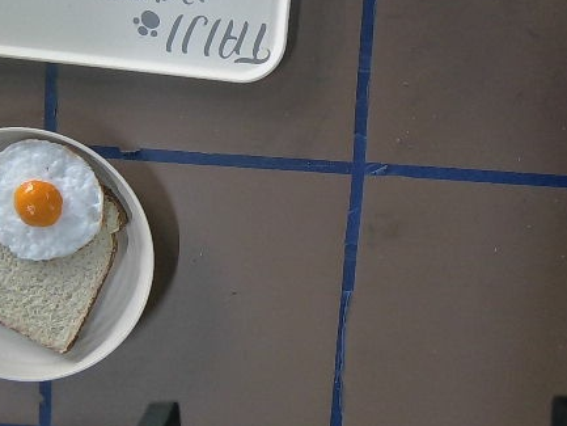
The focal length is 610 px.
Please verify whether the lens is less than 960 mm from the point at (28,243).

yes

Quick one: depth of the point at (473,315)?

about 497 mm

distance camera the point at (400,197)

about 485 mm

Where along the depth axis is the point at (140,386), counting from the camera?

about 518 mm

